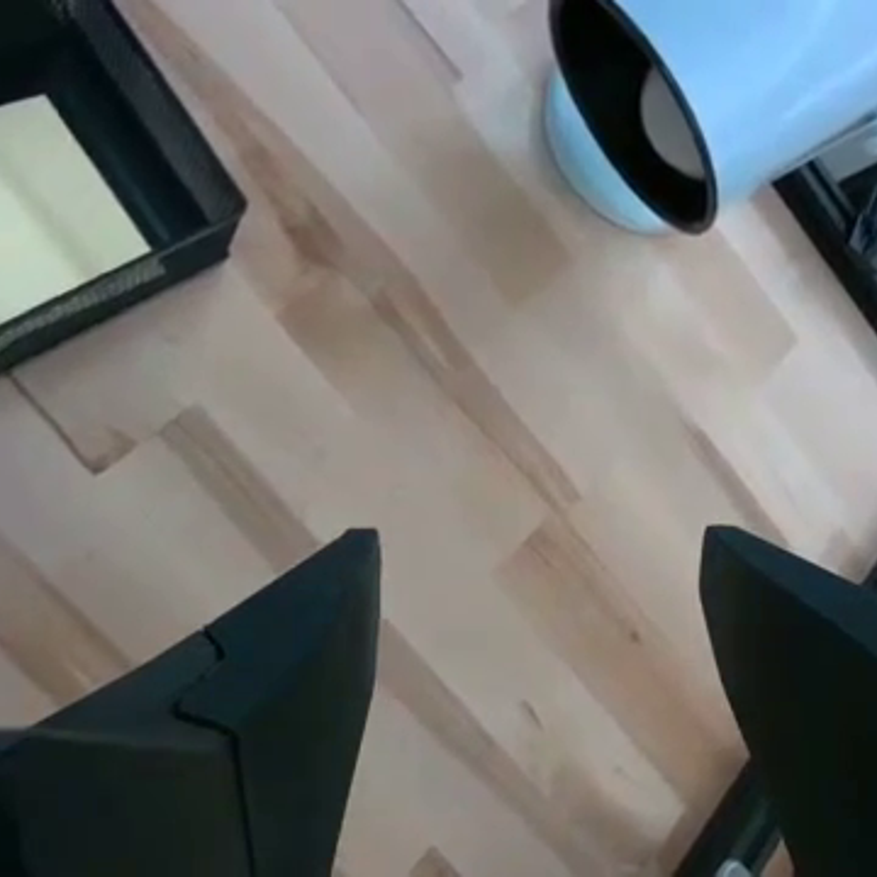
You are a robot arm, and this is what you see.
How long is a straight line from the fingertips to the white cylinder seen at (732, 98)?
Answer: About 21.3 cm
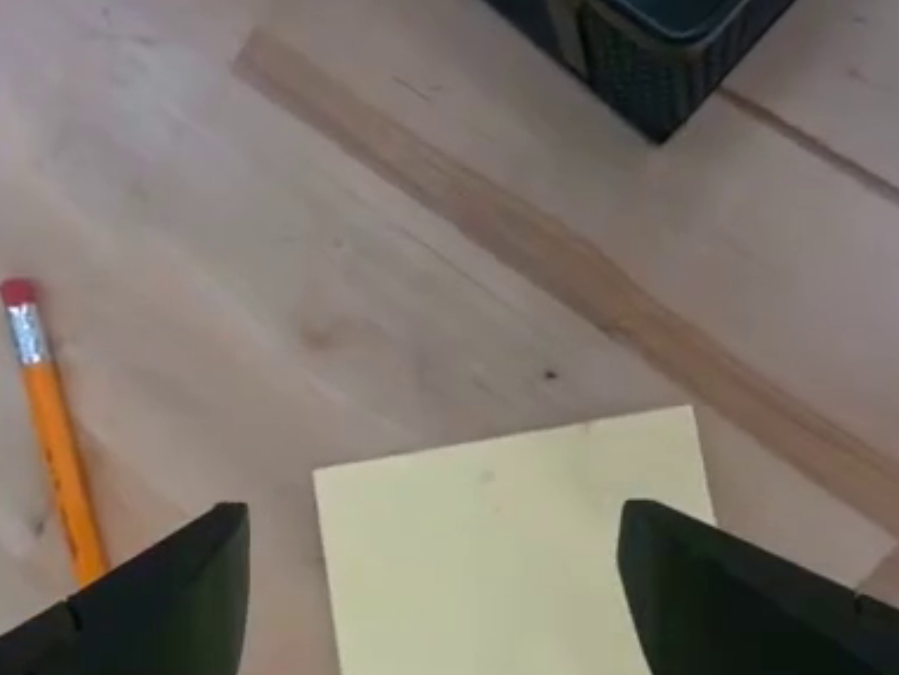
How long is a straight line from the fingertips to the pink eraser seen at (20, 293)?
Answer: About 12.8 cm
